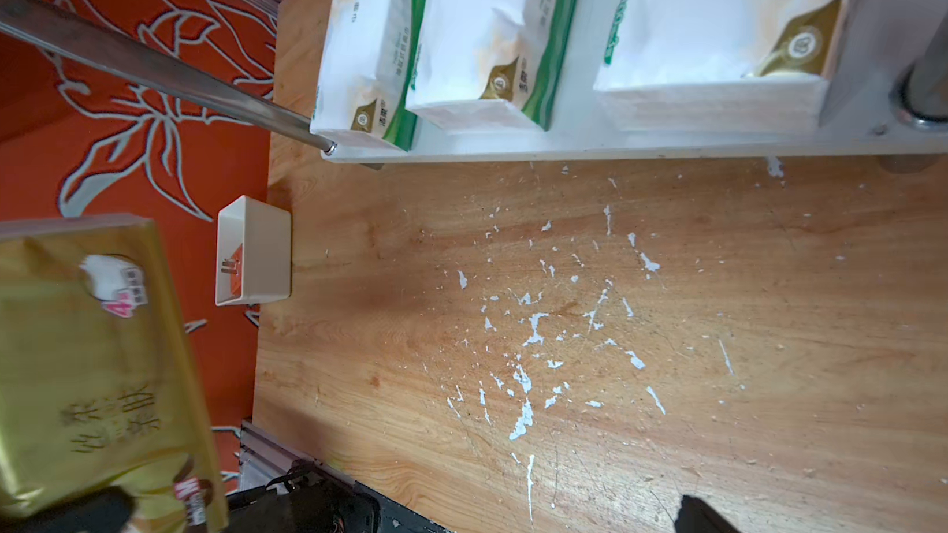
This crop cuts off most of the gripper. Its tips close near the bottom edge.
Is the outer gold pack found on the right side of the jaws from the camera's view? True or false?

False

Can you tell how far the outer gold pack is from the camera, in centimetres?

16.4 cm

